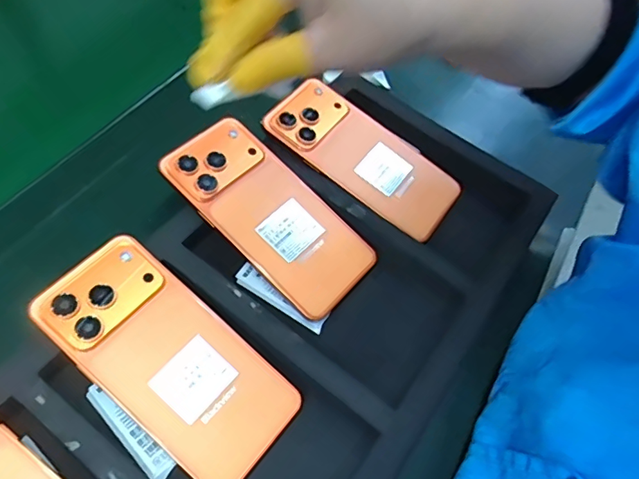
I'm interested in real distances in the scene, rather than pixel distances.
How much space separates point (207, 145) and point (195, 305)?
122 millimetres

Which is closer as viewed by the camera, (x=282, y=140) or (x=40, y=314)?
(x=40, y=314)

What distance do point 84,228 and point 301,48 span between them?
0.820ft

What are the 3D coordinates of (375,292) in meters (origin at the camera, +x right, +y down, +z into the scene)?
(0.041, 0.039, 0.356)

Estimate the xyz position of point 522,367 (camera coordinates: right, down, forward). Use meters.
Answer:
(0.117, 0.074, 0.282)

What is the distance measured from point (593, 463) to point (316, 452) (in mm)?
146

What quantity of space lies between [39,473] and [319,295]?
0.190m

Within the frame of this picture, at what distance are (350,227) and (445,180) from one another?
0.323 ft

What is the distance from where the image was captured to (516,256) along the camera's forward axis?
39.0 cm

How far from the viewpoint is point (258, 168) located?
372 mm

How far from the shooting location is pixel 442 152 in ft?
1.373

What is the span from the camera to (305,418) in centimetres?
30.1

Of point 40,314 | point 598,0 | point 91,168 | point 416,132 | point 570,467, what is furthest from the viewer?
point 416,132

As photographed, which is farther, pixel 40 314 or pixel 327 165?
pixel 327 165

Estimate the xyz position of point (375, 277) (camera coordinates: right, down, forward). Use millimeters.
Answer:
(41, 28, 360)

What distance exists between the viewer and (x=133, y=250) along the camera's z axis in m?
0.319

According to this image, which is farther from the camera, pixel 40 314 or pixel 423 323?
pixel 423 323

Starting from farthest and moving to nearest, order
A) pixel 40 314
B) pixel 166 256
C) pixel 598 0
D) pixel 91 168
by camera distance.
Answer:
1. pixel 91 168
2. pixel 166 256
3. pixel 40 314
4. pixel 598 0

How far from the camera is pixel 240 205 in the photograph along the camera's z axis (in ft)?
1.164

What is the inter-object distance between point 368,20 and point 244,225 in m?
0.177

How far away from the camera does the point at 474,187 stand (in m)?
0.414

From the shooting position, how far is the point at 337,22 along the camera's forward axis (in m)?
0.216

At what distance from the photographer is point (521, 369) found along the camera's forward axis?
283 mm
